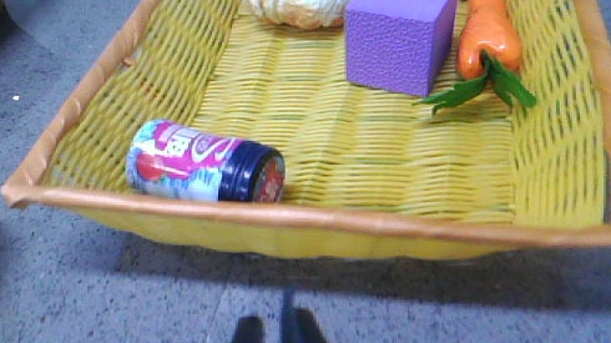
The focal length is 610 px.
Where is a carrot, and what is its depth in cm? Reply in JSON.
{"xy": [488, 25], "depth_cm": 40.7}
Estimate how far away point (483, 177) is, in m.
0.362
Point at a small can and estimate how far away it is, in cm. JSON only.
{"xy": [205, 161], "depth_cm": 32.2}
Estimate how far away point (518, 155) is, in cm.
36.2
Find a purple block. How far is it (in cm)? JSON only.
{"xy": [399, 25], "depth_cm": 39.3}
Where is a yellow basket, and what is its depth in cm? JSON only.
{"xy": [319, 215], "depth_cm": 26.7}
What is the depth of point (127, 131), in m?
0.381
